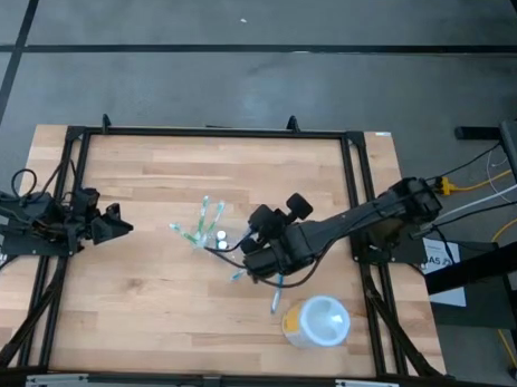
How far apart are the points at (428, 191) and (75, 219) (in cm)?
73.1
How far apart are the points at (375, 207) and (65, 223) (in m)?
0.650
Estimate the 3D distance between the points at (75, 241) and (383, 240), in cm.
73.0
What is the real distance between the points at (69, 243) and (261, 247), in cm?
42.2
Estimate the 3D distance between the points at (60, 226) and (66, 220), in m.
0.022
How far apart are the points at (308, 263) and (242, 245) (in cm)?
20.4
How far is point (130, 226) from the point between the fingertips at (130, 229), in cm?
1.0
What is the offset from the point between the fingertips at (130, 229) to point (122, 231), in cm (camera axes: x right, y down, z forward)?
-1.5, 0.4, -1.2
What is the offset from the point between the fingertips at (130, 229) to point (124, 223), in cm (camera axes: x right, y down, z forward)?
-1.5, -1.1, 1.2
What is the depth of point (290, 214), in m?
0.819
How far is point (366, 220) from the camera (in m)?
0.639
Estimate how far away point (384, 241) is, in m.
0.889
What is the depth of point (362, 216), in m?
0.643
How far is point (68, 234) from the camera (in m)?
0.728
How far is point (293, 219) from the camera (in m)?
0.820
